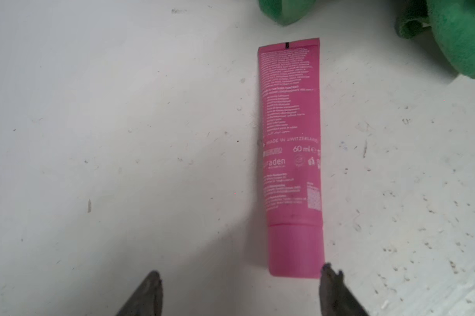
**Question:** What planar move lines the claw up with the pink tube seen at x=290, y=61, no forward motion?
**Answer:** right: 3.7 cm; up: 4.6 cm

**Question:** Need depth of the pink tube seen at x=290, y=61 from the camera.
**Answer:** about 18.7 cm

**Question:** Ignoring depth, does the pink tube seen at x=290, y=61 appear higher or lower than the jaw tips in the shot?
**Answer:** higher

